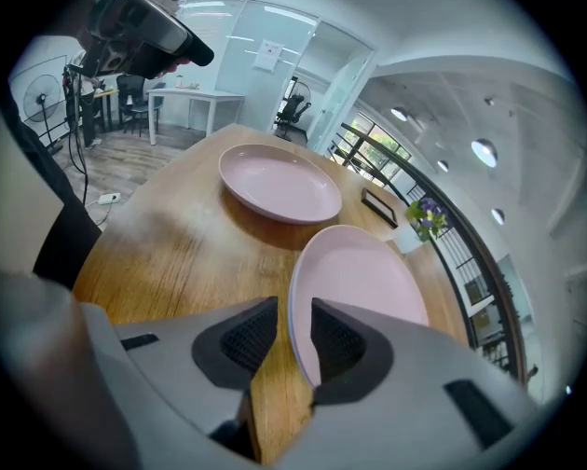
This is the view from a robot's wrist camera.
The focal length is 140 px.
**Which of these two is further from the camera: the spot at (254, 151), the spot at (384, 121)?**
The spot at (384, 121)

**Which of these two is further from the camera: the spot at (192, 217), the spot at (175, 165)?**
The spot at (175, 165)

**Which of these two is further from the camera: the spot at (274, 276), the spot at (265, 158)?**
The spot at (265, 158)

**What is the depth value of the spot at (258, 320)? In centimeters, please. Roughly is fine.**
8 cm

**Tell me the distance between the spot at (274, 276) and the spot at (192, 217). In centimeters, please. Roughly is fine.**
13 cm

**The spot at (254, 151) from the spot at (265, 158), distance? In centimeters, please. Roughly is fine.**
3 cm

